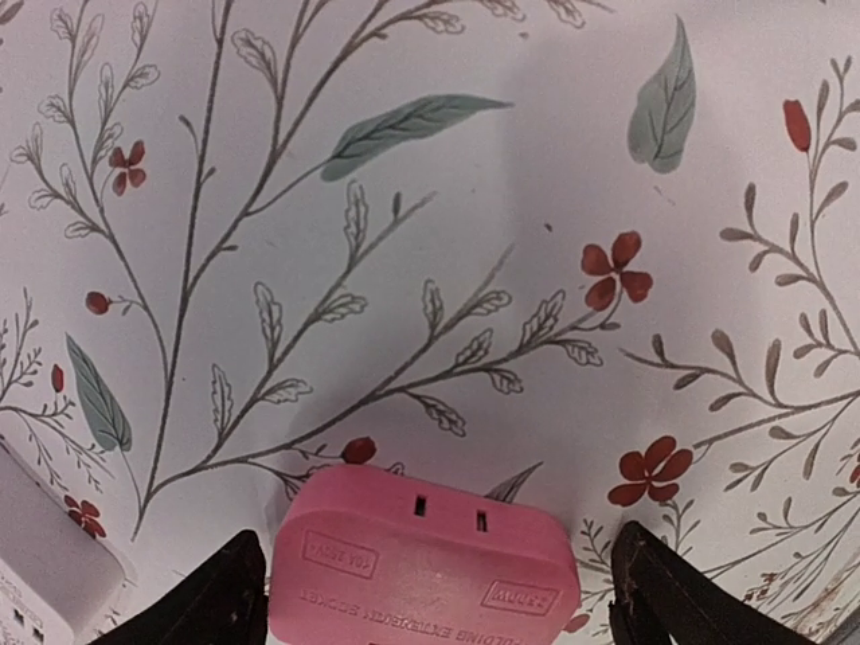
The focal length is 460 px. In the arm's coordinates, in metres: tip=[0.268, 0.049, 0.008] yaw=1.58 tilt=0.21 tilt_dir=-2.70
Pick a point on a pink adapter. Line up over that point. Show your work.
Pink adapter: at (390, 558)
Spot straight below the gripper: (437, 556)
Error right in the image ≈ -0.008 m
Error up in the image ≈ 0.010 m
Image right, in the arm's axes = (cos(yaw), sin(yaw)) = (cos(1.58), sin(1.58)) = (-0.009, 1.000)
Image up, in the arm's axes = (-sin(yaw), cos(yaw)) = (-1.000, -0.009)
Move = error right · image right + error up · image up = -0.008 · (-0.009, 1.000) + 0.010 · (-1.000, -0.009) = (-0.010, -0.008) m
Goal = tip + move = (0.268, 0.049) + (-0.010, -0.008) = (0.258, 0.041) m
Distance to move = √((-0.010)² + (-0.008)²) = 0.013 m
Lined up before moving (within 0.02 m)? 0.013 < 0.02, so yes
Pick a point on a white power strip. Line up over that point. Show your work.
White power strip: at (78, 574)
Spot straight below the gripper: (437, 556)
Error right in the image ≈ -0.109 m
Error up in the image ≈ -0.022 m
Image right, in the arm's axes = (cos(yaw), sin(yaw)) = (cos(1.58), sin(1.58)) = (-0.009, 1.000)
Image up, in the arm's axes = (-sin(yaw), cos(yaw)) = (-1.000, -0.009)
Move = error right · image right + error up · image up = -0.109 · (-0.009, 1.000) + (-0.022) · (-1.000, -0.009) = (0.023, -0.109) m
Goal = tip + move = (0.268, 0.049) + (0.023, -0.109) = (0.291, -0.060) m
Distance to move = √(0.023² + (-0.109)²) = 0.111 m
Lined up before moving (within 0.02 m)? 0.111 ≥ 0.02, so no
